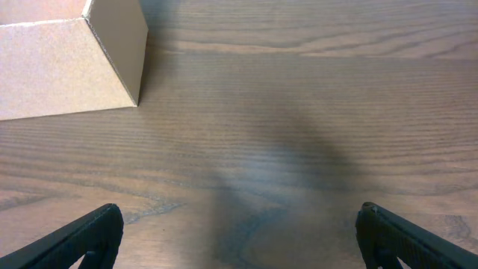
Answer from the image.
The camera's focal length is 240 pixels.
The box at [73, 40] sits 180 mm from the gripper's fingertips.
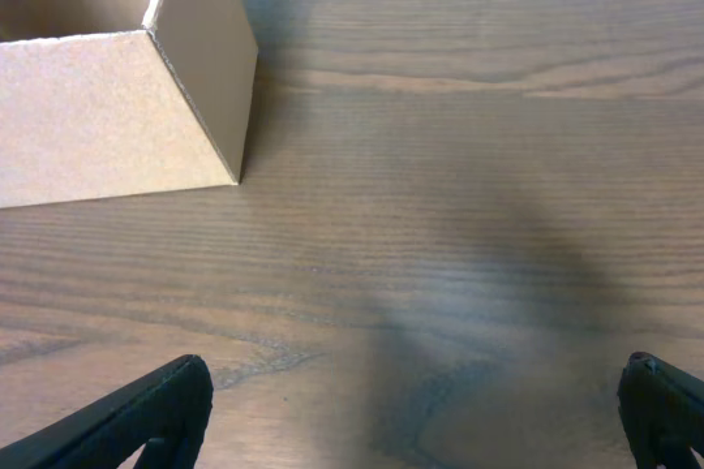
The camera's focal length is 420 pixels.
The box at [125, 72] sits 181 mm from the gripper's fingertips.
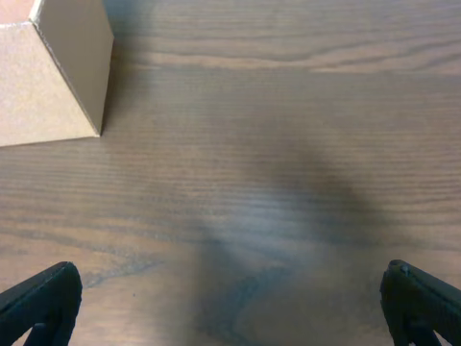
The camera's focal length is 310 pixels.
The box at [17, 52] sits 181 mm from the gripper's fingertips.
